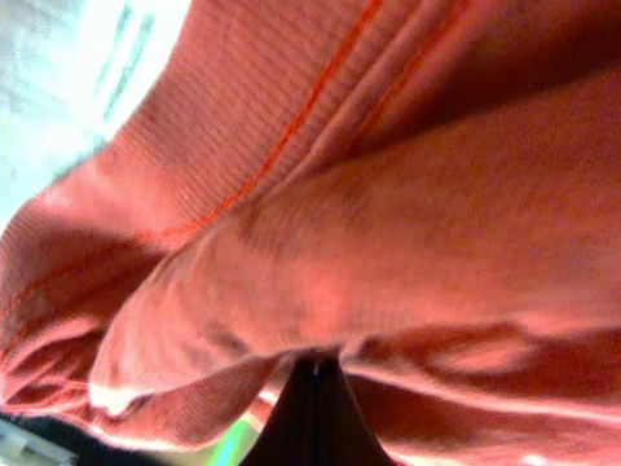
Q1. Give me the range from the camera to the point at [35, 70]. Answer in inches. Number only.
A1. 3

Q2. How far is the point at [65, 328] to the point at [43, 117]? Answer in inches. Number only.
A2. 2

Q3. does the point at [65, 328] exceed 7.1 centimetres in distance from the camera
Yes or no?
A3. Yes.

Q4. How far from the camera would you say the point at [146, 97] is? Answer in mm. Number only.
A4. 65

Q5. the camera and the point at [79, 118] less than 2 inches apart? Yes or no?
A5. No.

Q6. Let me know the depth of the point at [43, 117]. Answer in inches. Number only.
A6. 3

